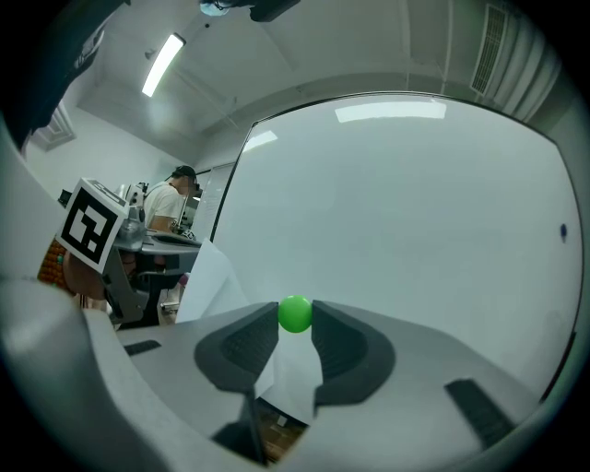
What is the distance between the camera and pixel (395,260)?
Roughly 19.3 cm.
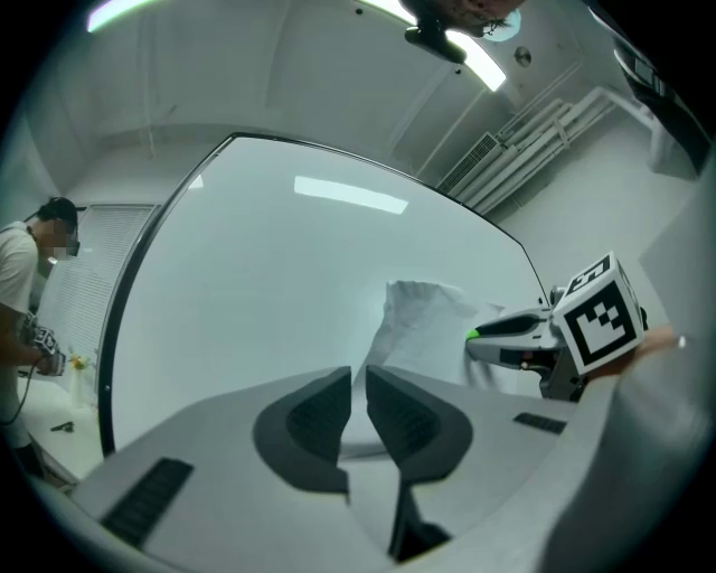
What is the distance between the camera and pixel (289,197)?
Roughly 19.9 cm.
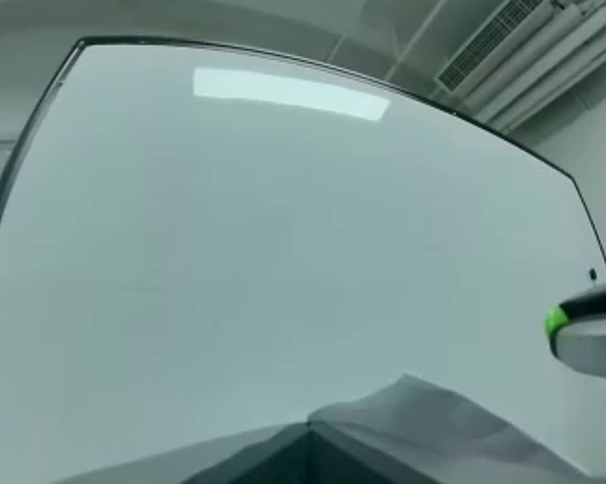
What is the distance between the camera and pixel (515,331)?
Roughly 30.7 cm.
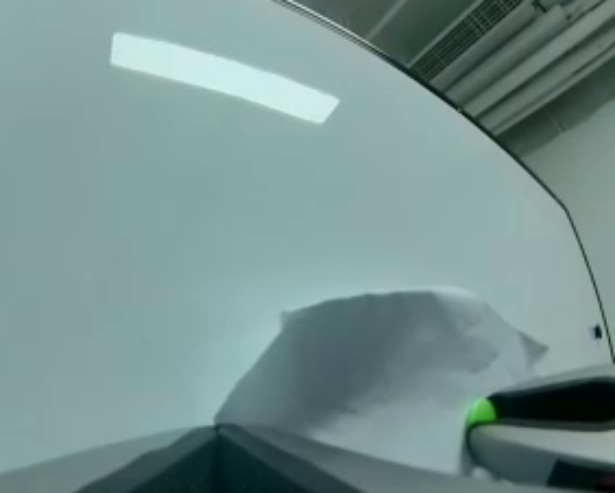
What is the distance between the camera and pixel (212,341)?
Roughly 11.1 cm.
